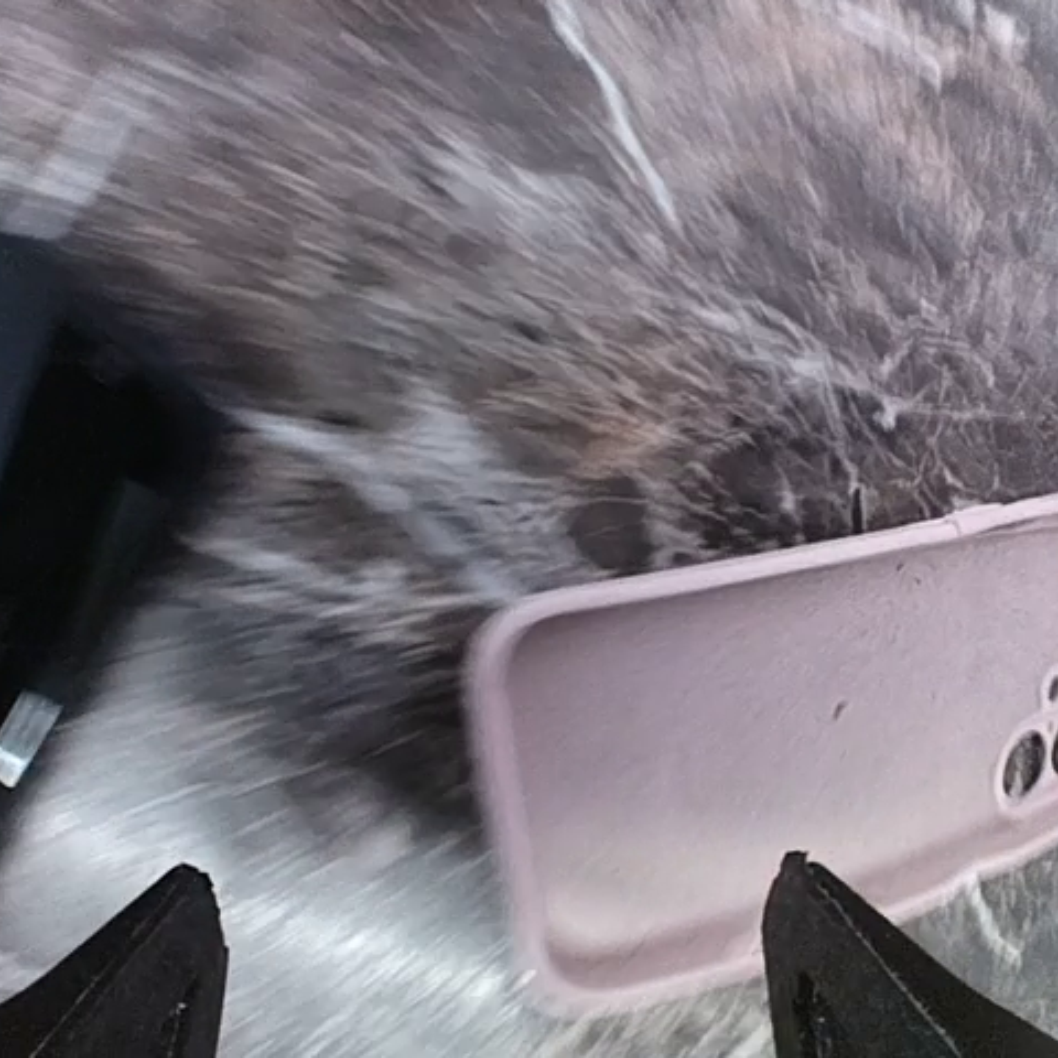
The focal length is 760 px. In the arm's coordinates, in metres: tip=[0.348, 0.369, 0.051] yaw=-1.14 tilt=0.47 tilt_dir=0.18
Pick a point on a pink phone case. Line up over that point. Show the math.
Pink phone case: pixel (854, 699)
Spot straight below the gripper: (474, 834)
Error right in the picture ≈ 0.070 m
Error up in the picture ≈ 0.021 m
Picture right, in the arm's axes = (cos(yaw), sin(yaw)) = (cos(-1.14), sin(-1.14)) = (0.418, -0.909)
Picture up, in the arm's axes = (-sin(yaw), cos(yaw)) = (0.909, 0.418)
Move = error right × picture right + error up × picture up = 0.070 × (0.418, -0.909) + 0.021 × (0.909, 0.418) = (0.048, -0.055) m
New position = tip + move = (0.348, 0.369) + (0.048, -0.055) = (0.396, 0.314) m
Length of the move = √(0.048² + (-0.055)²) = 0.073 m
Already lined up (within 0.02 m)? 0.073 ≥ 0.02, so no
